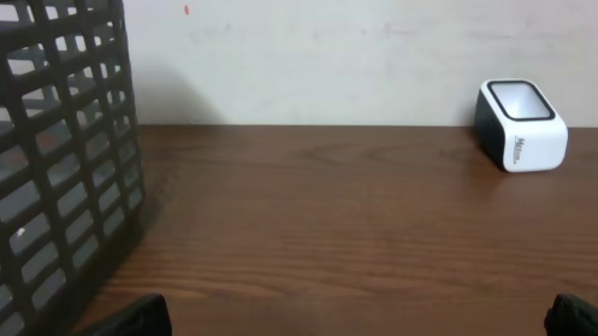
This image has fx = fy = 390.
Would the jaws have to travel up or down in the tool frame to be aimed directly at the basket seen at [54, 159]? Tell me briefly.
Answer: The gripper should go down.
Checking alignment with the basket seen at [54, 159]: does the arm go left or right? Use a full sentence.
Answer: From the hand's current position, the basket seen at [54, 159] is to the left.
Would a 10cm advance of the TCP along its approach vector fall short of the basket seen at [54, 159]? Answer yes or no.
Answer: Yes.
